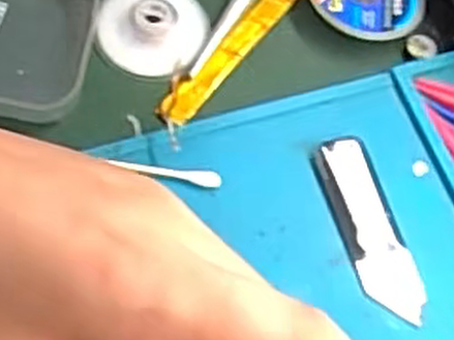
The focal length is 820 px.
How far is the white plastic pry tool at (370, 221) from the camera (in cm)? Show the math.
Opposite edges: (330, 140), (414, 325)
Actual size across the view: about 7.1 cm
Size in pixels = sqrt((414 - 330)^2 + (325 - 140)^2) = 203 px
Depth = focal length * actual size / size in pixels = 820 * 7.1 / 203 = 28.7 cm
